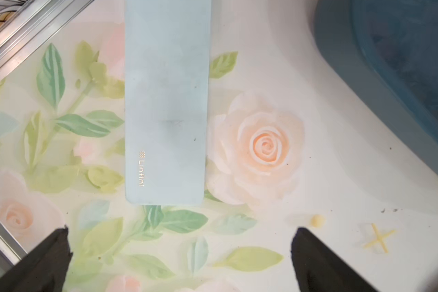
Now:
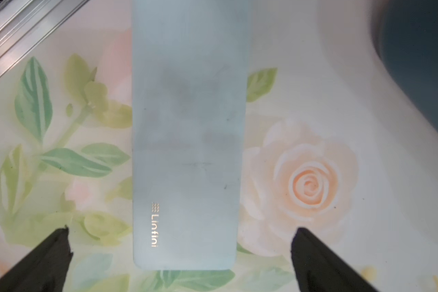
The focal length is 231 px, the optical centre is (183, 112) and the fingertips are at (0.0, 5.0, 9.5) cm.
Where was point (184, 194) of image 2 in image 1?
[164, 145]
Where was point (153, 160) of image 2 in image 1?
[140, 118]
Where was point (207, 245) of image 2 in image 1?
[181, 185]
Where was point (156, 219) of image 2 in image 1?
[142, 164]
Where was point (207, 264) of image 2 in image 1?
[181, 199]
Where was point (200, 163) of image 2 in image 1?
[175, 120]
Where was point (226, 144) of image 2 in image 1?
[194, 105]
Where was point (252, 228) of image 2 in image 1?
[221, 180]
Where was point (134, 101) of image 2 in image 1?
[126, 73]
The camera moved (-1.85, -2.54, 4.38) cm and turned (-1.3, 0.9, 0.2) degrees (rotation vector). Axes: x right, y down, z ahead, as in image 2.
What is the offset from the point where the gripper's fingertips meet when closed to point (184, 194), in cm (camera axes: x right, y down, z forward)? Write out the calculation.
Match in image 1: (164, 145)
Lens distortion: small
Corrected for the turn = (164, 145) rotated by (1.3, -0.9, -0.2) degrees = (161, 140)
Shift in y = 140 - 194 = -54 px
Pixels from centre = 140 - 112 = 28 px
Depth = (focal length * move down - pixels from centre * move ahead) / shift = (231 * (-2.54) - 28 * 4.38) / (-54) = (-586.74 - 122.64) / (-54) = -709.38 / (-54) = 13.1 cm
Right of the camera ≈ 0.0 cm
Down from the camera ≈ 4.4 cm
Offset = (right, down, depth) - fingertips = (0.0, 4.4, 13.1) - (0.0, 5.0, 9.5) = (0.0, -0.6, 3.6) cm
Is that point where the fingertips would close? no
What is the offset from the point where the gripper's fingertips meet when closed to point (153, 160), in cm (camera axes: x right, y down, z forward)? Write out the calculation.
Match in image 1: (140, 118)
Lens distortion: small
Corrected for the turn = (140, 118) rotated by (1.3, -0.9, -0.2) degrees = (136, 113)
Shift in y = 113 - 160 = -47 px
Pixels from centre = 113 - 112 = 1 px
Depth = (focal length * move down - pixels from centre * move ahead) / shift = (231 * (-2.54) - 1 * 4.38) / (-47) = (-586.74 - 4.38) / (-47) = -591.12 / (-47) = 12.6 cm
Right of the camera = (x - centre x) * depth / focal length = (153 - 183) * 12.6 / 231 = -1.6 cm
Down from the camera = (y - centre y) * depth / focal length = (160 - 112) * 12.6 / 231 = 2.6 cm
Offset = (right, down, depth) - fingertips = (-1.6, 2.6, 12.6) - (0.0, 5.0, 9.5) = (-1.6, -2.4, 3.1) cm
Is that point where the fingertips would close? no
